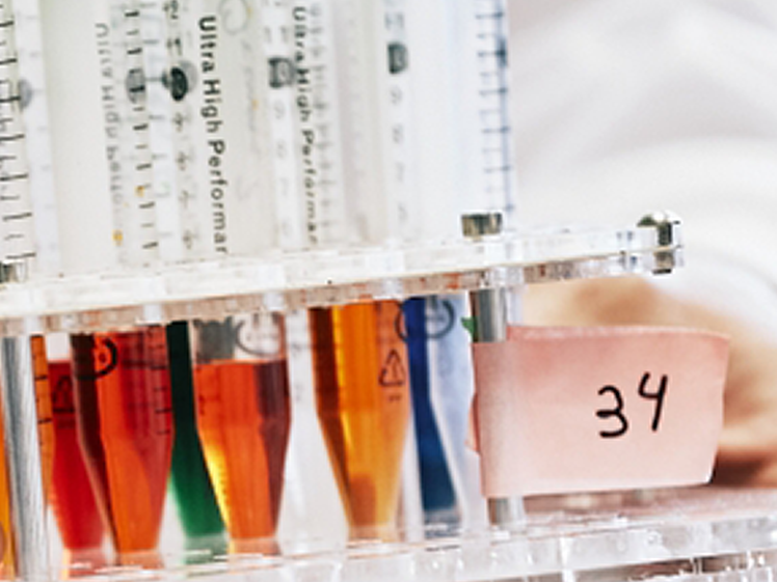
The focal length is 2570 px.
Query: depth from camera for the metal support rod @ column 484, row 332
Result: 41.8 centimetres
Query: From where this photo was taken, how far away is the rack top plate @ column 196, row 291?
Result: 39.5 centimetres
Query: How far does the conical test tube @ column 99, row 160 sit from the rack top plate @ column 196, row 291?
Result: 3.6 centimetres
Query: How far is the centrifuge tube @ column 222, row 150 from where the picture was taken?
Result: 42.4 centimetres
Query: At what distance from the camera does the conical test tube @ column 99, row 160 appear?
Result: 41.9 centimetres
